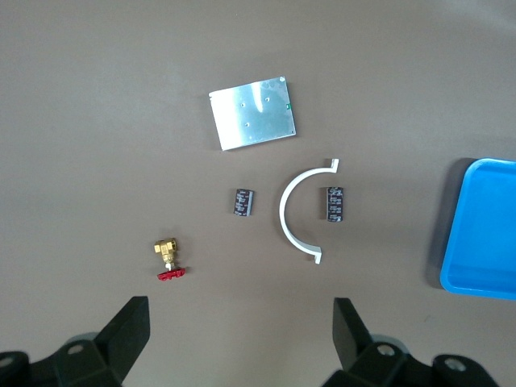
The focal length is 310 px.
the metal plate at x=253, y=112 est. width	129 millimeters.
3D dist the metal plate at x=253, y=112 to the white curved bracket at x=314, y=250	277 millimeters.
